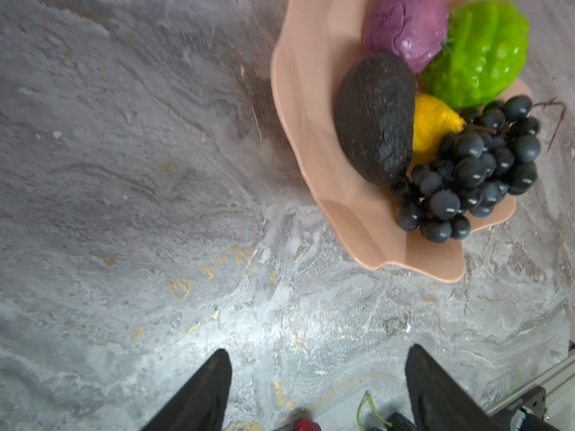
- How far is the bumpy green fruit seen at (479, 61) in front of your fingers, counting only the direction they point?
- 5.5 in more.
- Compute the x-y correction (end-effector frame, no approach) needed to point the gripper at the peach-pink fruit bowl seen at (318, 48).
- Go 0.1 in to the right and 4.4 in up.
- Along the viewing direction, how far away is the avocado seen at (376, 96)?
- It's 6.2 in away.
- Under 20 in from my fingertips to the yellow fruit seen at (436, 119)? (Y/N)
- Y
- What lateral offset do the fingertips have to make up to be aligned with the bumpy green fruit seen at (479, 61)?
- Roughly 4.7 in to the right for the bumpy green fruit seen at (479, 61).
- For alignment with the avocado, is a rightward move of the end effector required? (Y/N)
- Y
